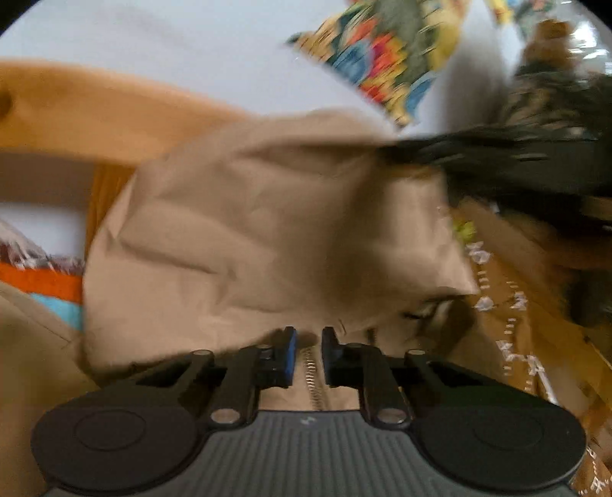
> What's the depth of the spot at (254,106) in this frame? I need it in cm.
Maybe 23.2 cm.
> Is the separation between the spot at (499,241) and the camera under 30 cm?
No
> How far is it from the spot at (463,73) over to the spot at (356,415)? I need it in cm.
Approximately 50.8 cm.
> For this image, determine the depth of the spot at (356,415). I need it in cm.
Its depth is about 6.2 cm.
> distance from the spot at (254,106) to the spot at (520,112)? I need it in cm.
roughly 46.1 cm
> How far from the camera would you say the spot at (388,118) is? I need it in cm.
32.2 cm or so.
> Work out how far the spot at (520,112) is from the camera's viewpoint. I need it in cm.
The spot at (520,112) sits about 35.4 cm away.
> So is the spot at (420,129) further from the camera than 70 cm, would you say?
No
